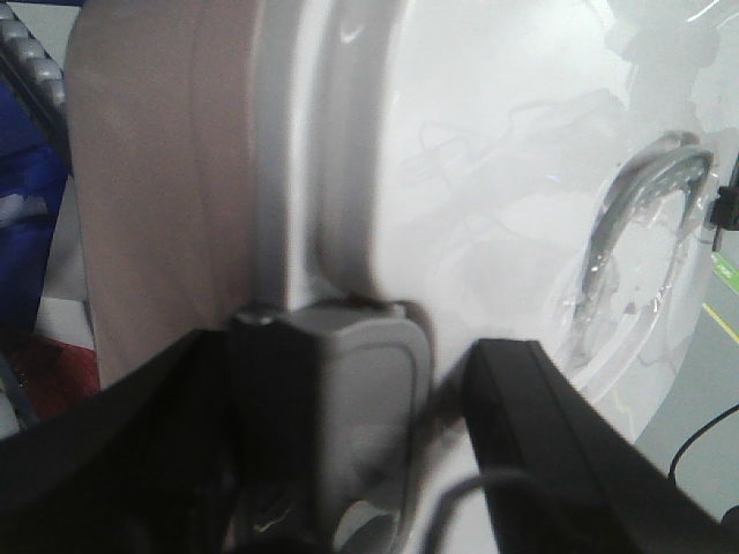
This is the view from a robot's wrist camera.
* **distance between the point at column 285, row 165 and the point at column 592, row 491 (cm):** 5.9
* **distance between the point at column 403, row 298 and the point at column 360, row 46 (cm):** 4.2
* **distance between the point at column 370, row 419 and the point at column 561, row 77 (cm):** 7.5
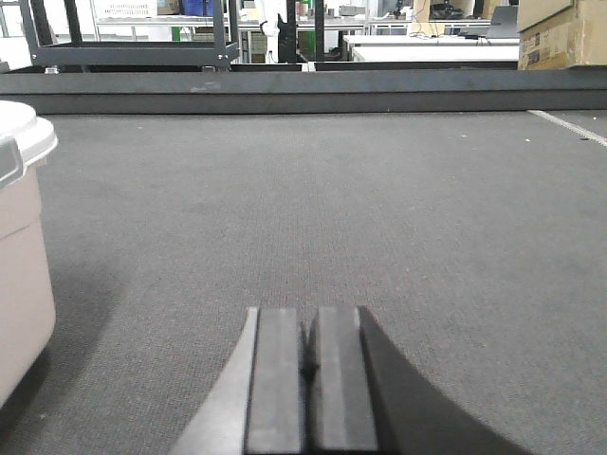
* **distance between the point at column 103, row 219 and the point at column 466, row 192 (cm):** 42.2
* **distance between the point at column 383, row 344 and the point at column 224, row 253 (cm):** 36.0
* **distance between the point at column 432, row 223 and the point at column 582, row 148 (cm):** 38.7
